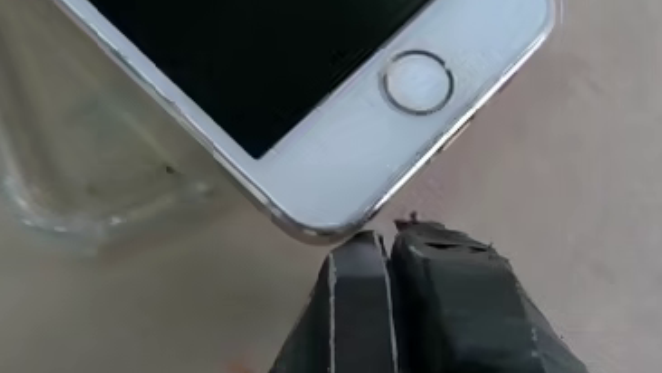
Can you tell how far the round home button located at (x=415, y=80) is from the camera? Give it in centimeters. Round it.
11 cm.

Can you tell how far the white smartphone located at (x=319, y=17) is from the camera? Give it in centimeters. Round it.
11 cm.

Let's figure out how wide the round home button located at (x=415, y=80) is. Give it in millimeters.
11 mm.

